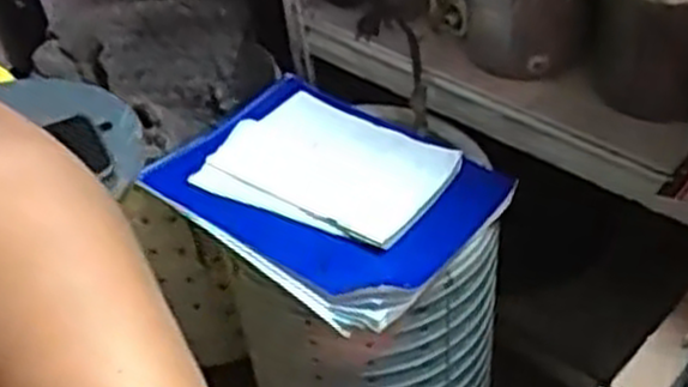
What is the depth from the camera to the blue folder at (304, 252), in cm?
93.6
